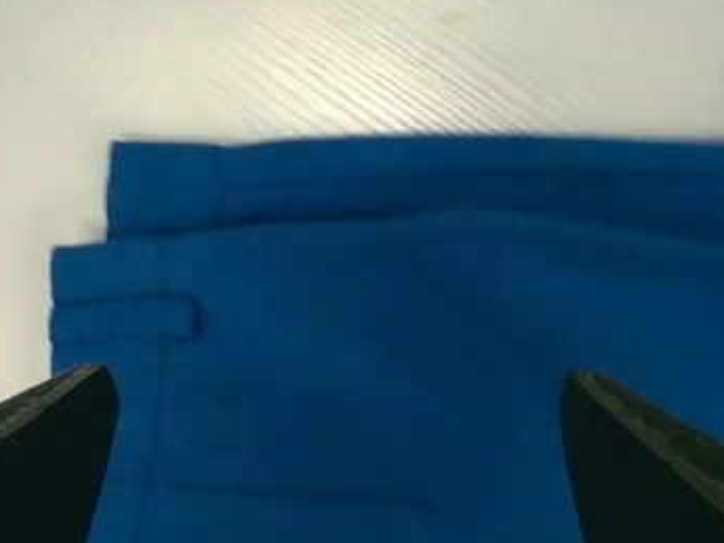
distance pixel column 272, row 106 and pixel column 541, row 87
Answer in centimeters. Return JSON.

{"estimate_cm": 9.5}

Let me know the depth of pixel column 541, row 87. Answer in centimeters. Return JSON.

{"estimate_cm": 28.9}

Pixel column 398, row 74: more than 15 centimeters from the lens or not? Return JSON.

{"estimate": true}

What's the depth to pixel column 102, row 245, in centimeters? Return JSON.

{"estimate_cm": 29.8}

Checking: how far is pixel column 529, row 377 from my camera right now, in centimeters? Return JSON.

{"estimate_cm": 29.3}

At what distance from the camera does pixel column 445, row 59 appear, in centimeters? Return JSON.

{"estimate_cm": 29.0}

